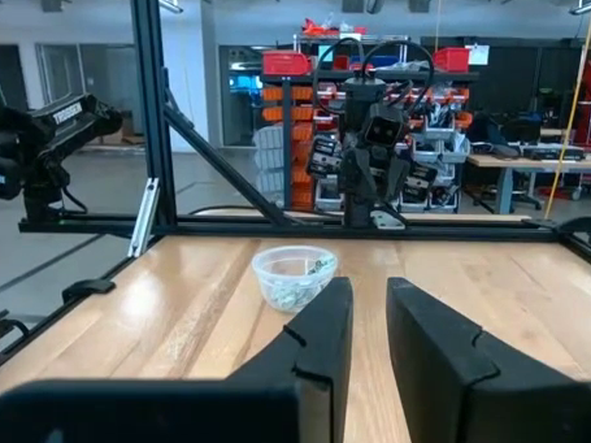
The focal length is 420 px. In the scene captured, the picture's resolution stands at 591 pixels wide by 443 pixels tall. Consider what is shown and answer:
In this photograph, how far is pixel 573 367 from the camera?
0.388 meters

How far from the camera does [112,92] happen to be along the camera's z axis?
17.027 ft

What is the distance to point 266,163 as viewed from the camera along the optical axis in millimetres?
2574

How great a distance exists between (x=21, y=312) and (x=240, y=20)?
12.901ft

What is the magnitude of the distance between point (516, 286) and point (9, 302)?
8.913 feet

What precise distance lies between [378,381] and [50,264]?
293.7 cm

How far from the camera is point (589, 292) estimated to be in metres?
0.533

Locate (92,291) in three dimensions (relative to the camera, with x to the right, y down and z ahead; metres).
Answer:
(-0.263, 0.092, 0.566)

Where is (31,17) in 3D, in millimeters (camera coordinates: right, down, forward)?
(-2999, -2332, 4980)

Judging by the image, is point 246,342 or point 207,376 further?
point 246,342

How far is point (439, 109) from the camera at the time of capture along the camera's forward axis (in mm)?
2102

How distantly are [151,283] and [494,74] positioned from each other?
4.162 meters

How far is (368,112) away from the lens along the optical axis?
59.4 centimetres

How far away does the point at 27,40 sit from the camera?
5082 millimetres

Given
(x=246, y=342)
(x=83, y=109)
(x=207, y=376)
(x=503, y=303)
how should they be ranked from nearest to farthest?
1. (x=207, y=376)
2. (x=246, y=342)
3. (x=503, y=303)
4. (x=83, y=109)

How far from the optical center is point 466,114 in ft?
6.890

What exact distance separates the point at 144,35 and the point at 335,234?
1.502 feet

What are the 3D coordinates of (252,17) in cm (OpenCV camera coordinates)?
(-48.8, -237.8, 491.9)

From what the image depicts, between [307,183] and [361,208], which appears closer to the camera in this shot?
[361,208]

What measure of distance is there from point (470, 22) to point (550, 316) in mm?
4935

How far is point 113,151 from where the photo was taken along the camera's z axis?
524.3 cm

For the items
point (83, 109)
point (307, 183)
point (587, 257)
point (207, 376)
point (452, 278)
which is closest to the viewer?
point (207, 376)

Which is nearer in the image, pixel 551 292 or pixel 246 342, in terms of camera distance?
pixel 246 342
